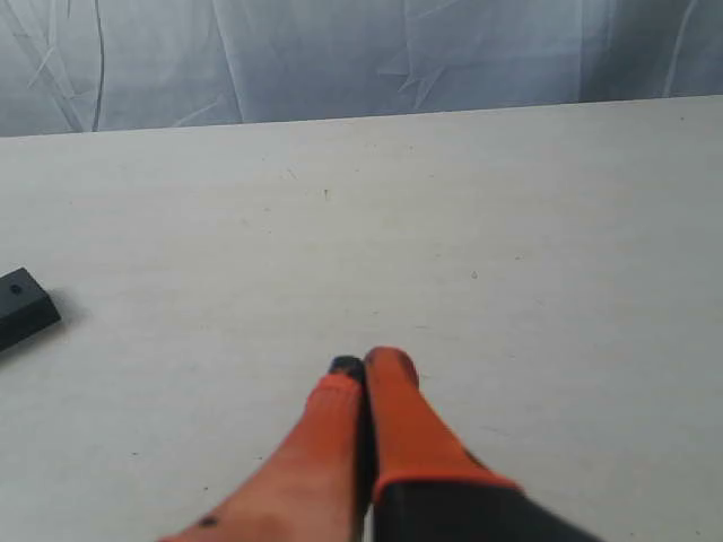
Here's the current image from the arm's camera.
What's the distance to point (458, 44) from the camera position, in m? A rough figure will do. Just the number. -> 0.71
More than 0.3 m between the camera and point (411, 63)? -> Yes
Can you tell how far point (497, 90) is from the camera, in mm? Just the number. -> 745
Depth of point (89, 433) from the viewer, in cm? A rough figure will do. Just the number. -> 33
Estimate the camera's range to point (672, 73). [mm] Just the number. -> 715
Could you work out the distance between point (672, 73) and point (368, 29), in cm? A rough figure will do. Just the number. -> 39
